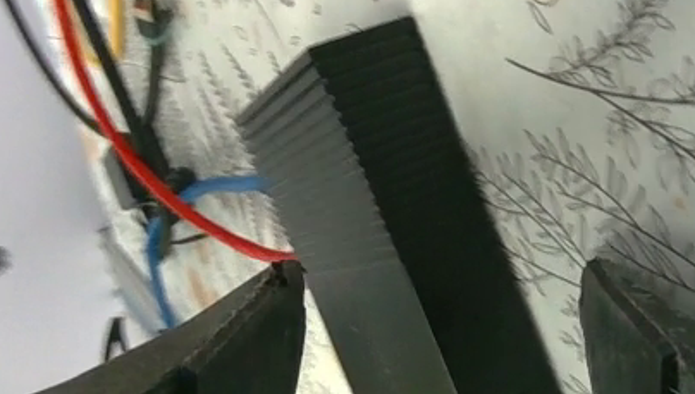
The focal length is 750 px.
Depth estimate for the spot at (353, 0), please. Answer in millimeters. Around 193mm.
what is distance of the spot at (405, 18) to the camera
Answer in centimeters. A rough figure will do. Around 18cm.
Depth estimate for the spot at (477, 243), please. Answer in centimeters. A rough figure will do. Around 17cm.
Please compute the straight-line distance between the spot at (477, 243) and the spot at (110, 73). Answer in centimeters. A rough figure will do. Around 21cm.
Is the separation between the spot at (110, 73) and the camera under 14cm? No.
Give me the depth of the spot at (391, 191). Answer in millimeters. Around 164mm.
